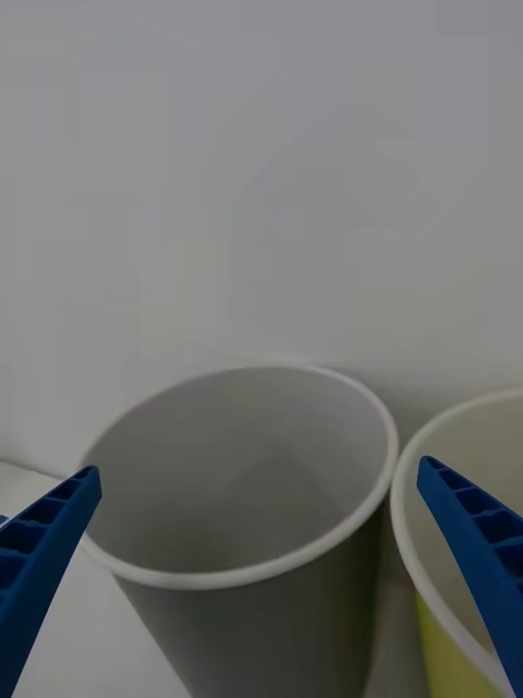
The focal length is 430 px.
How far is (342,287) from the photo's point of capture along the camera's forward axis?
0.312 m

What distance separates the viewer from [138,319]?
419mm

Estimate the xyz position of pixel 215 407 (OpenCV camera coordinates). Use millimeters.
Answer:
(-36, 47, 367)

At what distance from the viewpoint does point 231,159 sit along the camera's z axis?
0.310 metres

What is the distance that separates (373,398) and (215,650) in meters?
0.177

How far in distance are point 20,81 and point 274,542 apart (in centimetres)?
46.9

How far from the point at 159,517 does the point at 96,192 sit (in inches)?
11.04

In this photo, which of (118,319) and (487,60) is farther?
(118,319)

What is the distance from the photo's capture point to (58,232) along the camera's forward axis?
0.414 m

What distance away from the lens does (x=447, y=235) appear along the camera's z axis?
26.6cm

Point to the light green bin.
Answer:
(463, 621)

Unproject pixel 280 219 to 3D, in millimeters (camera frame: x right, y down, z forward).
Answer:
(17, -96, 312)

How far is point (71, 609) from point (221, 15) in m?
0.540

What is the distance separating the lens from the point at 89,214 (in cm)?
38.9

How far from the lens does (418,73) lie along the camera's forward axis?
23.8 centimetres

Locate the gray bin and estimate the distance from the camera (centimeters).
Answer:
[240, 490], 38.7 centimeters

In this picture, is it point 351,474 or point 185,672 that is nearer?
point 185,672

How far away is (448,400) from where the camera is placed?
0.317m

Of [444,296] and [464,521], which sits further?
[444,296]
